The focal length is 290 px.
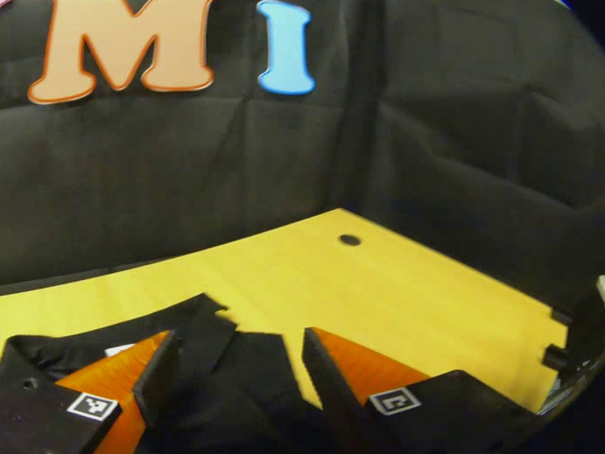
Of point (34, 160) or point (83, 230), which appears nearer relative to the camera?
point (34, 160)

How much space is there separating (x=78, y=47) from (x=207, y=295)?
1.629 ft

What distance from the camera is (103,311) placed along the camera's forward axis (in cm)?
33.0

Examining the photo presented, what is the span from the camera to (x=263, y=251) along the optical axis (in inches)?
21.70

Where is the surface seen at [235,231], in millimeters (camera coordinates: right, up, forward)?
(-158, -14, 641)

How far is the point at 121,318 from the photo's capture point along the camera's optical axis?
32.6 cm

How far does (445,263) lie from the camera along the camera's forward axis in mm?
578

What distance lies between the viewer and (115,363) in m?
0.10

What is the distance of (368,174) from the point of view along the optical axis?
0.89m

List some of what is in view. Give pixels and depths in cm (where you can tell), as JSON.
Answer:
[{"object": "yellow wooden table", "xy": [376, 295], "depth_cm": 45.9}, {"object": "black garment", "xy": [227, 391]}]

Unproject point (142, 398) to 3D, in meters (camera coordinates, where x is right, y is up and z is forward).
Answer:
(-0.057, -0.081, 0.078)

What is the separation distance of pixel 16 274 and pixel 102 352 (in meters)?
0.31

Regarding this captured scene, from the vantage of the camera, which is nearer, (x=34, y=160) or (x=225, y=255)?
(x=34, y=160)

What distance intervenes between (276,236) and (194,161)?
25.7cm

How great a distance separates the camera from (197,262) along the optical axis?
48.5 cm

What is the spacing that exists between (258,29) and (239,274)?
0.57 meters

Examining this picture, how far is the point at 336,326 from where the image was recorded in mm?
383

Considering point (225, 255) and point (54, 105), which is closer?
point (54, 105)
